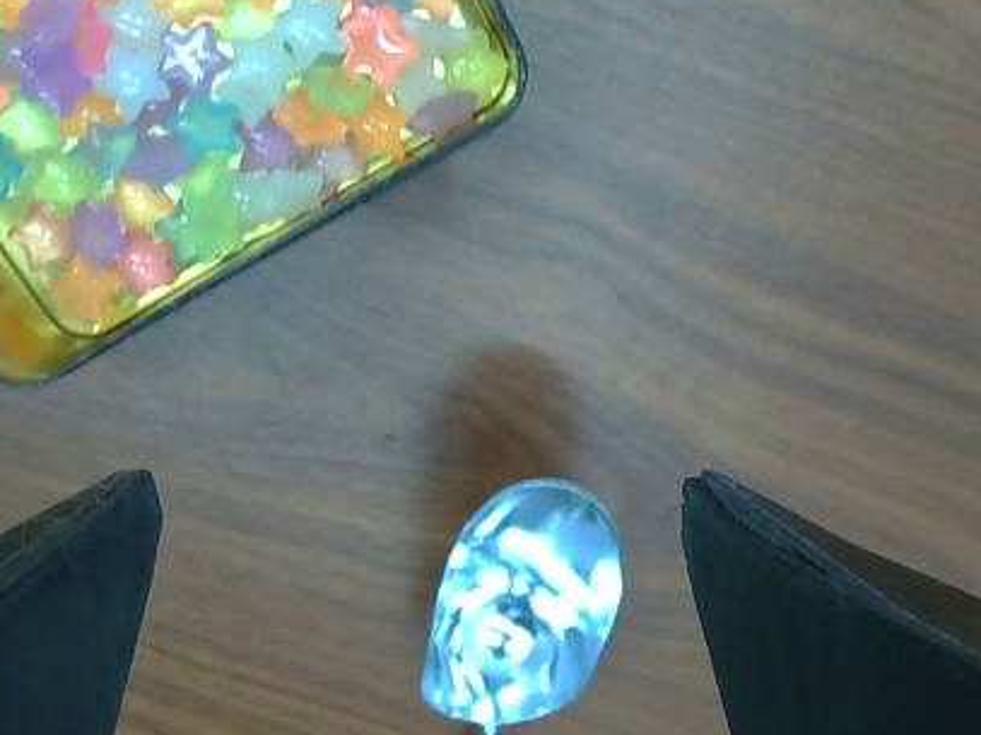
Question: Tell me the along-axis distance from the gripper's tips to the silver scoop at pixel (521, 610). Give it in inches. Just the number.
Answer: 1.9

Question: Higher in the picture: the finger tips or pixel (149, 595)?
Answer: the finger tips

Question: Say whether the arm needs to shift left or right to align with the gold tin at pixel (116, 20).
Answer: left

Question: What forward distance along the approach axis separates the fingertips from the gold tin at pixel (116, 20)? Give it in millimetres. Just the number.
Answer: 172

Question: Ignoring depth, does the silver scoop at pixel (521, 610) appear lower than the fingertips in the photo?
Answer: yes

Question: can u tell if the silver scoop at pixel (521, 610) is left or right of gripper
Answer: right

